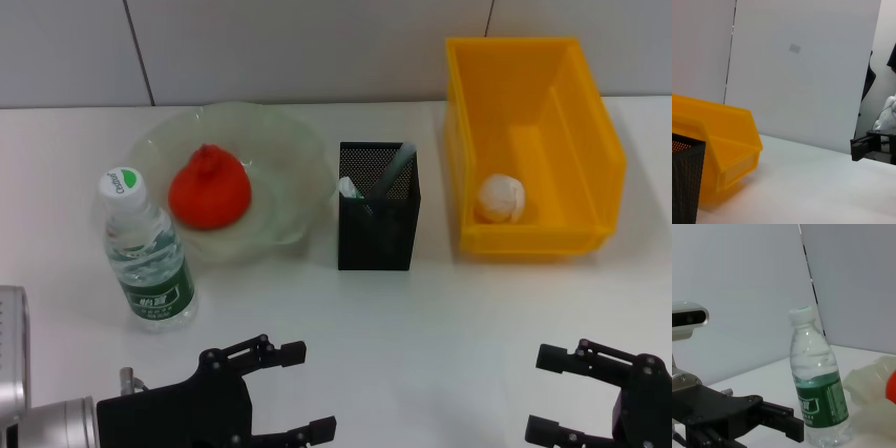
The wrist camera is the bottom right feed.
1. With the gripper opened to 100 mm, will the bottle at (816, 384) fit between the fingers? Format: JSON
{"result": true}
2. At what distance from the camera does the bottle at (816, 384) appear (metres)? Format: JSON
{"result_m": 0.485}
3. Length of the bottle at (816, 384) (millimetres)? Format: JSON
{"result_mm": 180}
